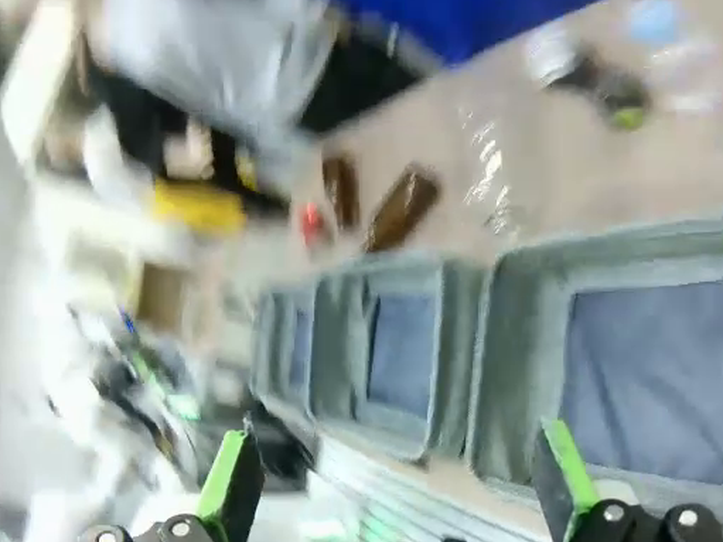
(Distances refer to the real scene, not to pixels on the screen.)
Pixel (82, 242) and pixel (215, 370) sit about 250 cm from each other.
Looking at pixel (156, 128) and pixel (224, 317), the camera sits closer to pixel (156, 128).
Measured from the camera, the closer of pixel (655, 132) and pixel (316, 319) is pixel (655, 132).
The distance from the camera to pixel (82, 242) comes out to 397 cm.
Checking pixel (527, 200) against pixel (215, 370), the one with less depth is pixel (527, 200).
